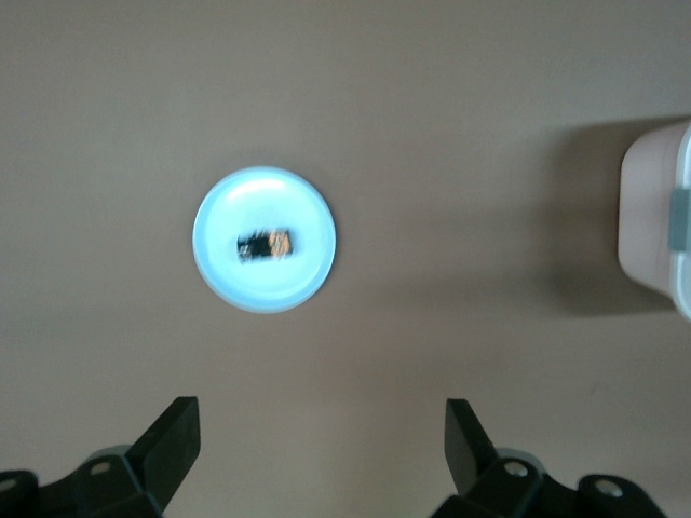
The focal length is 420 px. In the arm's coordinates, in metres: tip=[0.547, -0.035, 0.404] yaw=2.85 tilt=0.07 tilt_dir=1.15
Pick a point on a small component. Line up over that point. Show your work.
Small component: at (267, 243)
Going straight down, the gripper lands at: (343, 263)
Offset right in the image ≈ -0.099 m
Offset up in the image ≈ 0.031 m
Image right, in the arm's axes = (cos(yaw), sin(yaw)) = (cos(2.85), sin(2.85)) = (-0.958, 0.287)
Image up, in the arm's axes = (-sin(yaw), cos(yaw)) = (-0.287, -0.958)
Move = offset right * image right + offset up * image up = -0.099 * (-0.958, 0.287) + 0.031 * (-0.287, -0.958) = (0.086, -0.058) m
Goal = tip + move = (0.547, -0.035) + (0.086, -0.058) = (0.633, -0.093) m
Length of the move = sqrt(0.086^2 + (-0.058)^2) = 0.104 m
Lined up already (within 0.02 m)? 0.104 >= 0.02, so no
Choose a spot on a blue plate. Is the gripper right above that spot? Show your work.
Blue plate: at (257, 200)
Going straight down, the gripper lands at: (343, 263)
Offset right in the image ≈ -0.109 m
Offset up in the image ≈ 0.087 m
Image right, in the arm's axes = (cos(yaw), sin(yaw)) = (cos(2.85), sin(2.85)) = (-0.958, 0.287)
Image up, in the arm's axes = (-sin(yaw), cos(yaw)) = (-0.287, -0.958)
Move = offset right * image right + offset up * image up = -0.109 * (-0.958, 0.287) + 0.087 * (-0.287, -0.958) = (0.079, -0.115) m
Goal = tip + move = (0.547, -0.035) + (0.079, -0.115) = (0.626, -0.150) m
Length of the move = sqrt(0.079^2 + (-0.115)^2) = 0.140 m
Lined up (within 0.02 m)? 0.140 >= 0.02, so no
